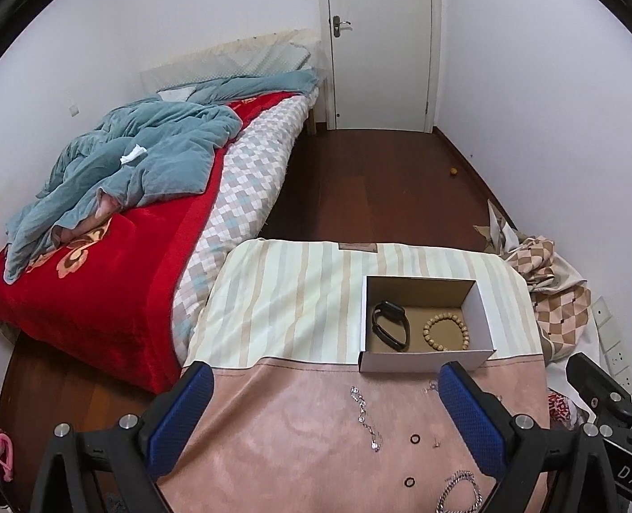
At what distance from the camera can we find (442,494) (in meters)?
0.214

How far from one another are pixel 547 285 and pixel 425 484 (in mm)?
749

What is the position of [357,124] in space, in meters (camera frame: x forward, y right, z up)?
(2.197, 0.353, 1.161)

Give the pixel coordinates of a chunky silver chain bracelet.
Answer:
(459,501)

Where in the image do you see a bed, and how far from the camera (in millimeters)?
(111, 270), 453 millimeters

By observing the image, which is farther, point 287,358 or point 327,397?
point 287,358

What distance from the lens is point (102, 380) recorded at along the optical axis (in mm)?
768

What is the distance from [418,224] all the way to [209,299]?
1080 millimetres

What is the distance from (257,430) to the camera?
0.985 ft

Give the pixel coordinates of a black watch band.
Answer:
[390,325]

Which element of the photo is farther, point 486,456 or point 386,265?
point 386,265

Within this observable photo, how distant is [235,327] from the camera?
411mm

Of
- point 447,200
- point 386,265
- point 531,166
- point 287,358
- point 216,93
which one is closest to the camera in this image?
point 287,358

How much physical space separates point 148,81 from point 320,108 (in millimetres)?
1588

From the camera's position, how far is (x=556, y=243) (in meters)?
0.789

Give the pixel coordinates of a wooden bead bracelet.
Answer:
[446,332]

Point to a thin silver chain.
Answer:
(362, 419)

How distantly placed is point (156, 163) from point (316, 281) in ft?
1.845

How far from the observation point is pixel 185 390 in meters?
0.081

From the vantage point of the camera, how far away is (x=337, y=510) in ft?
0.720

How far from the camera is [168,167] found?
0.632m

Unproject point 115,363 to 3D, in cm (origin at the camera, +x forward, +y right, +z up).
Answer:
(49.0, -48.0, -23.8)

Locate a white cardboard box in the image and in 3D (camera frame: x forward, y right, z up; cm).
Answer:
(425, 361), at (31.1, 13.9, -13.1)
